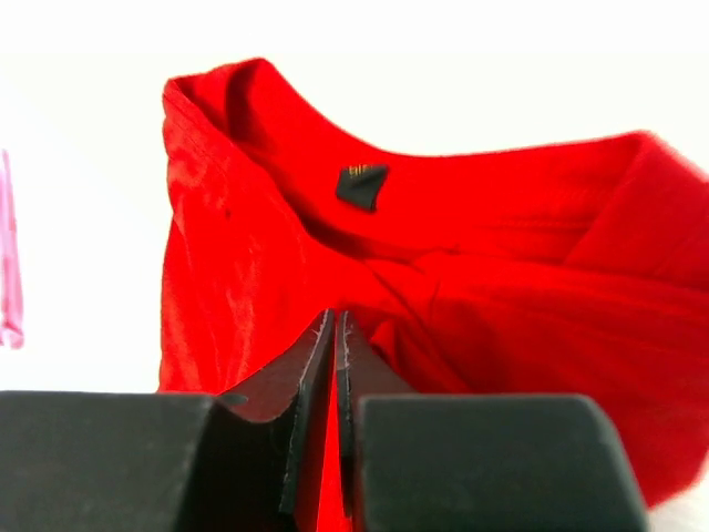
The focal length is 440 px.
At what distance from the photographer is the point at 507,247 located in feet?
0.40

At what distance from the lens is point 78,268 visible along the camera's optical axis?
0.34 meters

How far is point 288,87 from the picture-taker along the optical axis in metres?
0.18

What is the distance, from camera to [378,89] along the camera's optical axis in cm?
15.8

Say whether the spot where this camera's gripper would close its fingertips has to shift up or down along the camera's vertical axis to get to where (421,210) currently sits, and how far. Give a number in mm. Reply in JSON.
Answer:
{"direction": "up", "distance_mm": 36}

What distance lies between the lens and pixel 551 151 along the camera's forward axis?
0.11 m

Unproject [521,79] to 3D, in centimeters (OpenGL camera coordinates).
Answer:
(4.9, 5.7, -12.7)

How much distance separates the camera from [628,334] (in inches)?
3.91

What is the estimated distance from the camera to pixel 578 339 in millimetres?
105

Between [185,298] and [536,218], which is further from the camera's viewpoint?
[185,298]

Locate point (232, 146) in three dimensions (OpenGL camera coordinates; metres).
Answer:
(-0.048, 0.049, -0.169)

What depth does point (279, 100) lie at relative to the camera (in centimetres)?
17.8

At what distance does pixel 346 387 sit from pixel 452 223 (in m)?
0.07

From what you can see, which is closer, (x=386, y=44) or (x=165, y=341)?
(x=386, y=44)

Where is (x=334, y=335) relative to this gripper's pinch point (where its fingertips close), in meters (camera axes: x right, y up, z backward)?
(0.000, -0.001, 0.024)

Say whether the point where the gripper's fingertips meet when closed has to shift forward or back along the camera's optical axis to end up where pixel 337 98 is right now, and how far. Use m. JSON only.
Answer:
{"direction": "forward", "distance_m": 0.021}

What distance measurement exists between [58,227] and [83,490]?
0.41 meters

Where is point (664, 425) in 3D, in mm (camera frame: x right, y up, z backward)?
(71, -35, -98)

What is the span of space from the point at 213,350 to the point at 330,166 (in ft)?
0.32

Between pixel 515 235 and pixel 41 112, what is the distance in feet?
1.45

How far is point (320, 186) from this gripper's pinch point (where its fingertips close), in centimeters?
5.0

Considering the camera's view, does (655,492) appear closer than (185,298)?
Yes

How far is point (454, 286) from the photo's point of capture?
0.405 ft

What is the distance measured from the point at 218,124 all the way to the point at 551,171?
13.2 cm

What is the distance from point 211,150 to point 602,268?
0.15m

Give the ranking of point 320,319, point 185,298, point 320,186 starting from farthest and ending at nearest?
point 185,298 > point 320,186 > point 320,319

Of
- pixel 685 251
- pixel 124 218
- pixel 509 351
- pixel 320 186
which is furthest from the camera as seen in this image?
pixel 124 218
